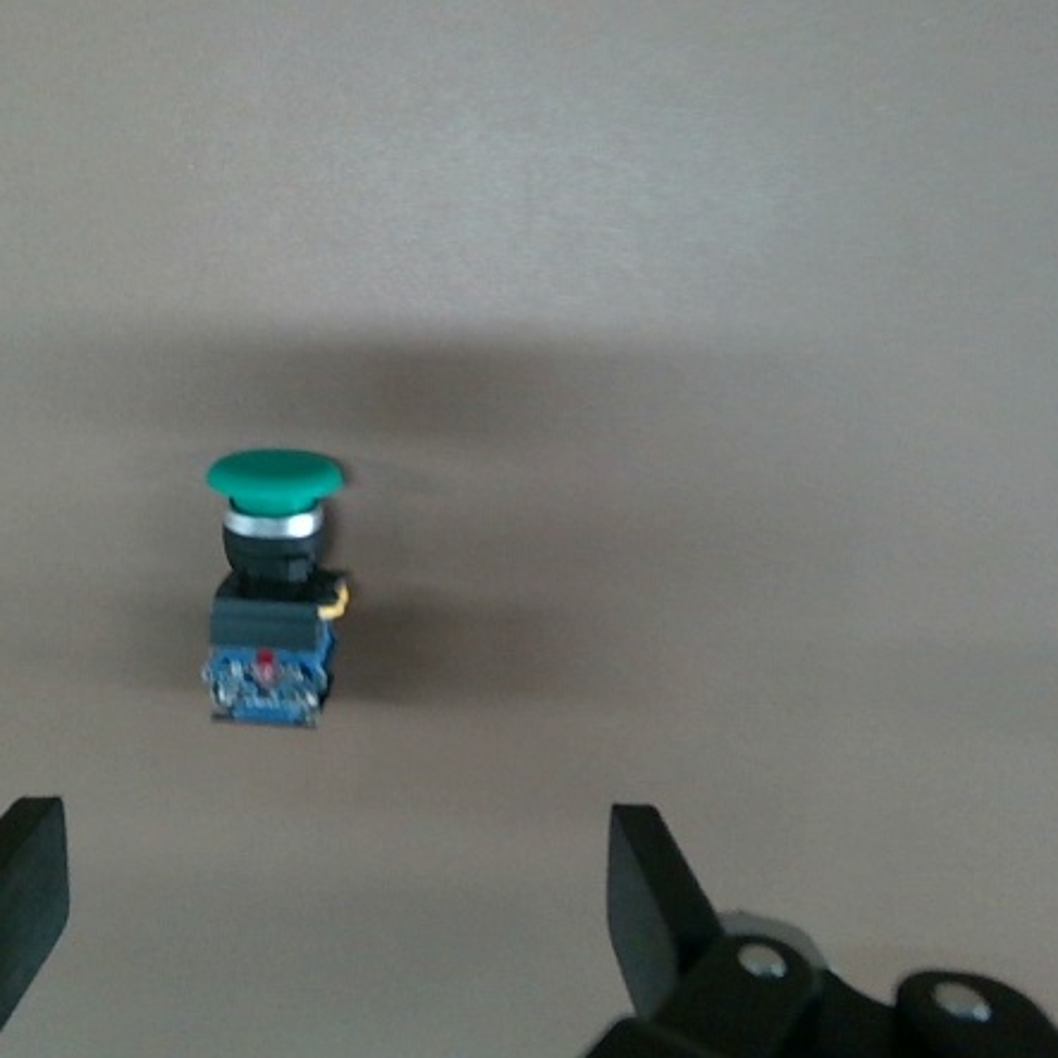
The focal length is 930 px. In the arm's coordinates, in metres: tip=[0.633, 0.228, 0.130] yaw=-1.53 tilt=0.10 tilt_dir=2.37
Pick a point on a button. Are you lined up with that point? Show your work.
Button: at (273, 593)
Where the gripper would land: (398, 605)
Gap right in the picture: about -0.034 m
Gap up in the picture: about 0.011 m
Picture right, in the arm's axes = (cos(yaw), sin(yaw)) = (cos(-1.53), sin(-1.53)) = (0.041, -0.999)
Picture up, in the arm's axes = (-sin(yaw), cos(yaw)) = (0.999, 0.041)
Move = gap right * picture right + gap up * picture up = -0.034 * (0.041, -0.999) + 0.011 * (0.999, 0.041) = (0.010, 0.034) m
Target = tip + move = (0.633, 0.228) + (0.010, 0.034) = (0.643, 0.262) m
Distance to move = sqrt(0.010^2 + 0.034^2) = 0.035 m
Lined up (within 0.02 m)? 0.035 >= 0.02, so no
